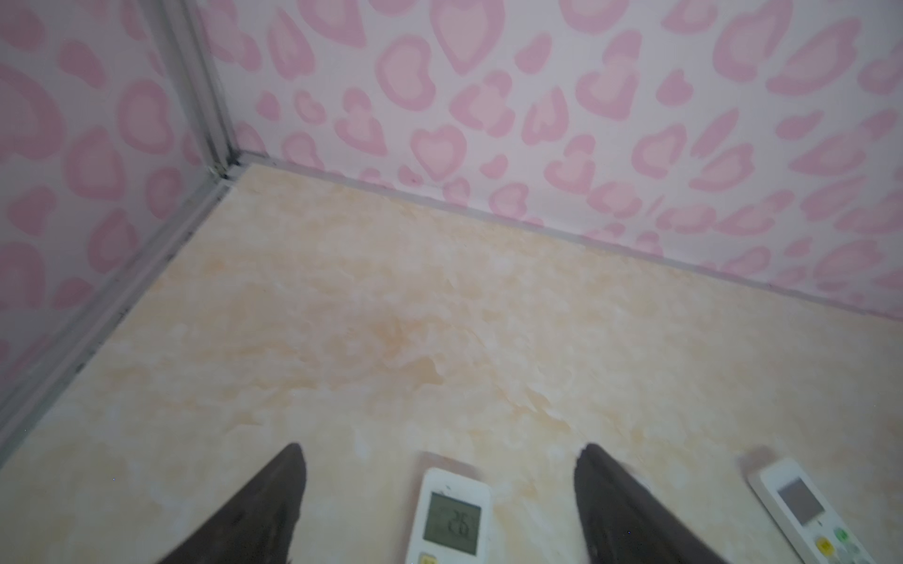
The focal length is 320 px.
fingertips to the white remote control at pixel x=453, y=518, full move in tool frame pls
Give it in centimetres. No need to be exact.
right by 1, down by 15, forward by 7
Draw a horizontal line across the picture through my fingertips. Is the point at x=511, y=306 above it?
yes
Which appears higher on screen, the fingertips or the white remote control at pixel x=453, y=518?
the fingertips
